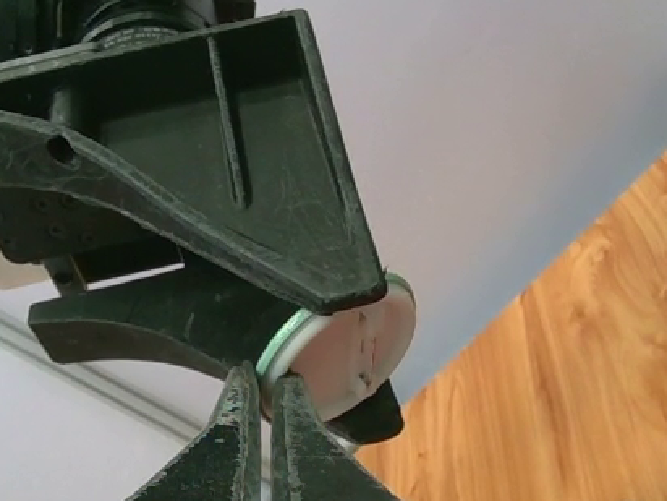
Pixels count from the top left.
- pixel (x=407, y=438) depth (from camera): 77.4 cm
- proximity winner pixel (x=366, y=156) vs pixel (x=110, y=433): Pixel (x=366, y=156)
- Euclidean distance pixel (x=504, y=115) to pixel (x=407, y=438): 35.7 cm
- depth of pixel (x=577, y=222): 77.5 cm
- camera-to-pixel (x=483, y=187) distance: 76.5 cm
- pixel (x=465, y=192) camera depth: 76.9 cm
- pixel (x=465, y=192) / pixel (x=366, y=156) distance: 11.3 cm
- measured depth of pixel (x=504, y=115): 72.9 cm
